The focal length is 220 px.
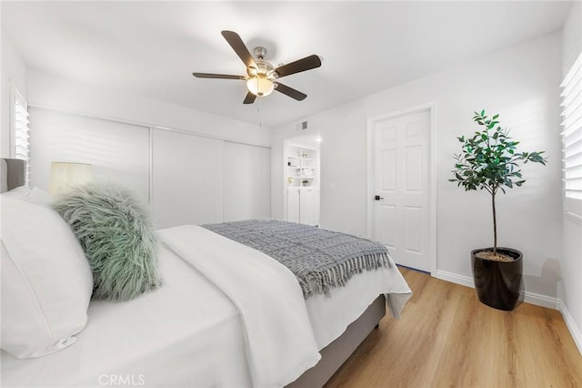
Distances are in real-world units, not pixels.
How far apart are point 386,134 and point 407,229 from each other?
4.37 ft

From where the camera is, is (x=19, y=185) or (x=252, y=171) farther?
(x=252, y=171)

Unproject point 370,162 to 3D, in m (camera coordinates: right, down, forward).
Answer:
(1.16, -0.46, 3.27)

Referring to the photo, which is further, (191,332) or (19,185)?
(19,185)

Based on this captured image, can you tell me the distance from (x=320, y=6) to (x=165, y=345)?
7.23 feet

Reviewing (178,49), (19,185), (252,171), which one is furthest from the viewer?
(252,171)

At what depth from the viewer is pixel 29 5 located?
1695 millimetres

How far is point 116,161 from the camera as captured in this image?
321 cm

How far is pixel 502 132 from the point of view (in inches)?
85.4

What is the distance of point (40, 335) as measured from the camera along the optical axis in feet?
1.83

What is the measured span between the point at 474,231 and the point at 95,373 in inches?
120

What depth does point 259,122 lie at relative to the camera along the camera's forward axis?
4602mm

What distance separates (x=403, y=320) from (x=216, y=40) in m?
2.92

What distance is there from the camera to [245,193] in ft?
15.5

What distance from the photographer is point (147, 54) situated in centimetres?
230

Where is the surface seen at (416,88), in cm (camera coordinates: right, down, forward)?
(157, -131, 278)

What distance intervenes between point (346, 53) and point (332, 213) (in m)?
2.33

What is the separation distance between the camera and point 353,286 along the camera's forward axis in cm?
128

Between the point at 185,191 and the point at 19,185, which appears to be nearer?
the point at 19,185

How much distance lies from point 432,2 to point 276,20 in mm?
1175

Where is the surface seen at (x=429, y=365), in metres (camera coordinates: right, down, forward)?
(0.84, 1.04, 1.36)

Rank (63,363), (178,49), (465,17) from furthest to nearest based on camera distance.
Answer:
1. (178,49)
2. (465,17)
3. (63,363)

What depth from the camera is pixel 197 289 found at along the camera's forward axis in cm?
92
